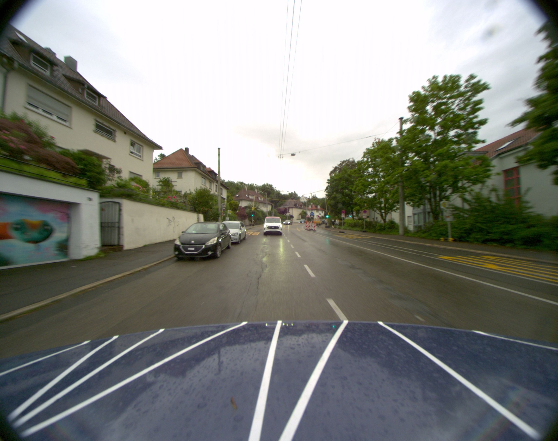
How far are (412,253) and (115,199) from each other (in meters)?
14.0

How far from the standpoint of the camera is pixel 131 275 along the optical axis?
19.2 ft

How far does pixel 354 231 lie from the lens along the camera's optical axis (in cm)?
2554

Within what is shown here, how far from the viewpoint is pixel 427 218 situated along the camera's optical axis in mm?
23281

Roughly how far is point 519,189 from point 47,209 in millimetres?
28783

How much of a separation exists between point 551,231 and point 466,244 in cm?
355

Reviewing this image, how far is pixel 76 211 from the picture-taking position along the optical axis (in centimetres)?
683

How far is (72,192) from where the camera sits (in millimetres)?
6640

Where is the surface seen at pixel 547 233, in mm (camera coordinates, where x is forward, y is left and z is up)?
(7888, -10766, -419)

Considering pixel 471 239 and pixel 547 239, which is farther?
pixel 471 239

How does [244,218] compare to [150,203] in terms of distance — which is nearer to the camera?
[150,203]

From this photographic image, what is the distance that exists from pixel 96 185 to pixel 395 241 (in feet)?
58.5

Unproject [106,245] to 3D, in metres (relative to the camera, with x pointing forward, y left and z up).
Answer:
(8.72, 7.74, -1.01)

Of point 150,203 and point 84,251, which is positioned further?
point 150,203

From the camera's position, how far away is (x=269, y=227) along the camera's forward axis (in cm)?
2010

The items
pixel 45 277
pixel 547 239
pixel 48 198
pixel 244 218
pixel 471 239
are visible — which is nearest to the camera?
pixel 45 277

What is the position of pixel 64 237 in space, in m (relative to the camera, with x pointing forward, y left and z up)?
(6.65, 7.32, -0.51)

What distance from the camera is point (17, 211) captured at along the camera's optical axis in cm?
546

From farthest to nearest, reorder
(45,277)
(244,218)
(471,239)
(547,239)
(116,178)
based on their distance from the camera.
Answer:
(244,218) > (116,178) > (471,239) > (547,239) > (45,277)

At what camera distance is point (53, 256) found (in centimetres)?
632

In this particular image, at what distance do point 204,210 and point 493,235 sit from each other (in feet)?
76.1

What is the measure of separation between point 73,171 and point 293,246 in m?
11.2

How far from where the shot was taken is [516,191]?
15270mm
